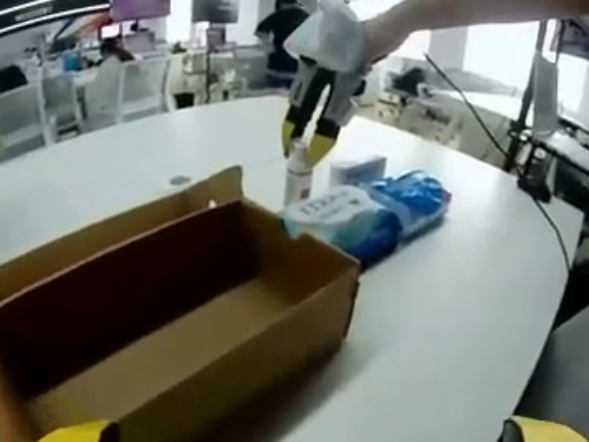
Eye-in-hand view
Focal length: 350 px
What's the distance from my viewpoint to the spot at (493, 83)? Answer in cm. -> 397
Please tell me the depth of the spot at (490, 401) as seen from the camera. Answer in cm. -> 25
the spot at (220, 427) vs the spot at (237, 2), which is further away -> spot at (237, 2)
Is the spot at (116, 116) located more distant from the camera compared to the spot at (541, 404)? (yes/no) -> yes
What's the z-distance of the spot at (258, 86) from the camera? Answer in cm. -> 303
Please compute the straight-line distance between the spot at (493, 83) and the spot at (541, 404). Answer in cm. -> 493
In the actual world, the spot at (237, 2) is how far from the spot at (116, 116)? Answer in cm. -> 237
